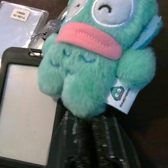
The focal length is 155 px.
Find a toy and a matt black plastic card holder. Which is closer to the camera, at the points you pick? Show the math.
Toy: pixel (94, 56), depth ~ 7.9 cm
Matt black plastic card holder: pixel (23, 117), depth ~ 10.8 cm
Comparison: 7.9 < 10.8
Answer: toy
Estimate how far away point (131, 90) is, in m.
0.082
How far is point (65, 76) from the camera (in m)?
0.084
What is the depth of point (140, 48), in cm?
8.2
